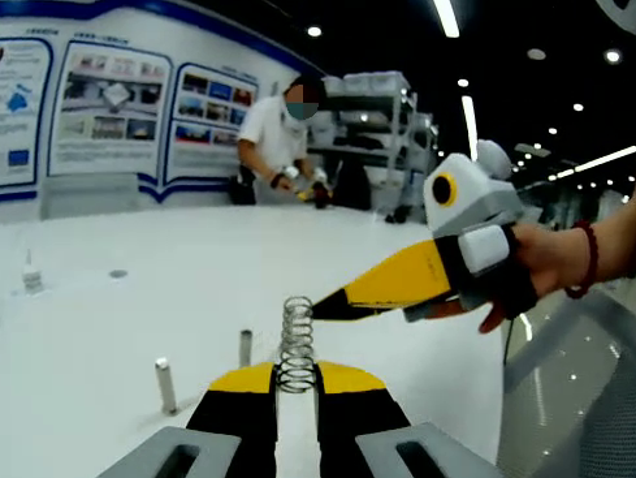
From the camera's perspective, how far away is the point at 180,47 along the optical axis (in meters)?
1.732

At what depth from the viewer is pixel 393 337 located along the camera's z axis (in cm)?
37.1

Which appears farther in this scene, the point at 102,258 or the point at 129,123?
the point at 129,123

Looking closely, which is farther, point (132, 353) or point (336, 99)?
point (336, 99)

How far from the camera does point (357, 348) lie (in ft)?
1.103

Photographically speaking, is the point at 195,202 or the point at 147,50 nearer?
the point at 147,50

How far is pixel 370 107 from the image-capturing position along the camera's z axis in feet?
8.663

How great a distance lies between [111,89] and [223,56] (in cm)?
115.8

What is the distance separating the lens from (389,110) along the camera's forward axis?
262.2 centimetres

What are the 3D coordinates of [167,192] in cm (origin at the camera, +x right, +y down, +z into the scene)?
(-129.1, -40.4, 210.2)

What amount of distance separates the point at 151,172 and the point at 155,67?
0.907 meters

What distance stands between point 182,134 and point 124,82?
72.6 cm

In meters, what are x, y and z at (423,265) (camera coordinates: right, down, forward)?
(0.050, 0.012, 0.124)

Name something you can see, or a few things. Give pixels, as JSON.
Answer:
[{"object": "spring", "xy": [295, 334]}]

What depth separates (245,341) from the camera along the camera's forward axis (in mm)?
236

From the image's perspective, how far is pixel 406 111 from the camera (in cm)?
262.5

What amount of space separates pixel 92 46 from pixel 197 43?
980 mm

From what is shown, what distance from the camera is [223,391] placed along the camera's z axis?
0.254 ft
